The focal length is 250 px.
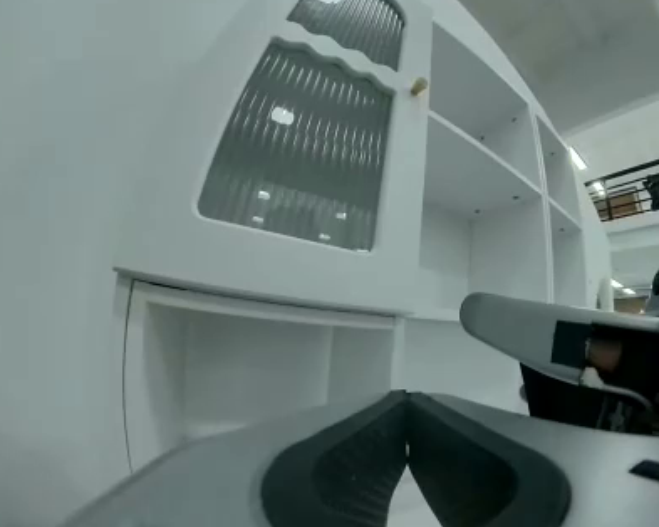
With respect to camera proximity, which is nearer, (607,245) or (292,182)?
(292,182)

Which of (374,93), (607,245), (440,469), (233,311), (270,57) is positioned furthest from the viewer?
(607,245)

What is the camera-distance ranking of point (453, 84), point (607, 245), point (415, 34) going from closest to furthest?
point (415, 34), point (453, 84), point (607, 245)

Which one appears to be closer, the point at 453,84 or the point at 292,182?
the point at 292,182

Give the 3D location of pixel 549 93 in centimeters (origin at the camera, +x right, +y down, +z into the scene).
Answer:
(347.2, -302.8, 274.5)

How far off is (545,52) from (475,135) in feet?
14.922

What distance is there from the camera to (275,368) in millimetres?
450

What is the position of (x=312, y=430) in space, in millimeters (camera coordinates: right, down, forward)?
(-8, 54, 75)

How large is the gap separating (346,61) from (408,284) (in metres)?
0.302

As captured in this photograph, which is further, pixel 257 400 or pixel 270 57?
pixel 257 400

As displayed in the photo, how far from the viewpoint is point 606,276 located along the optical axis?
114.8cm

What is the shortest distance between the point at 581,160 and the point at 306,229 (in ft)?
19.024

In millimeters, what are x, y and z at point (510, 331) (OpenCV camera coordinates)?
(81, 32, 93)

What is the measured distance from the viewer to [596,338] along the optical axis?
59 mm

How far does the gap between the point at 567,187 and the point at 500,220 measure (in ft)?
1.173

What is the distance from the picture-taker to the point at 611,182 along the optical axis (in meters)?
2.568

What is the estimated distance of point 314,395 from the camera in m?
0.459

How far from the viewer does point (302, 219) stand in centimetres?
25.9

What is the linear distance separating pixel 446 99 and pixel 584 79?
472.0cm

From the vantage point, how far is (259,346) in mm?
448

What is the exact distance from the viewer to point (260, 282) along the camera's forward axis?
230 millimetres

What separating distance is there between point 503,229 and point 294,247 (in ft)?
1.863

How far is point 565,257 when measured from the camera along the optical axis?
55.9 cm
